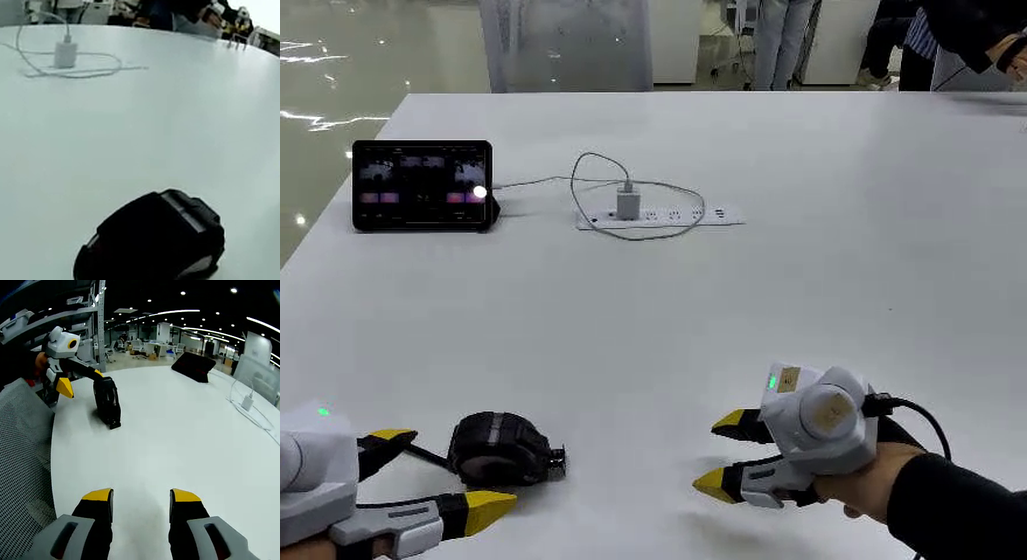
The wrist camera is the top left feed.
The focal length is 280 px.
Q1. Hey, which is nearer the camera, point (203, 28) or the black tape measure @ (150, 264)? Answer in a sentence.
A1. The closer one is the black tape measure @ (150, 264).

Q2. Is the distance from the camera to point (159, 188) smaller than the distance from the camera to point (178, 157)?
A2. Yep

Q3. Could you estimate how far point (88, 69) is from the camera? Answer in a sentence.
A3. It's roughly 599 mm from the lens.

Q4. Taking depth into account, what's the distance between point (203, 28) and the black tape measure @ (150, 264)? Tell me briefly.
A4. 1697 mm or so.

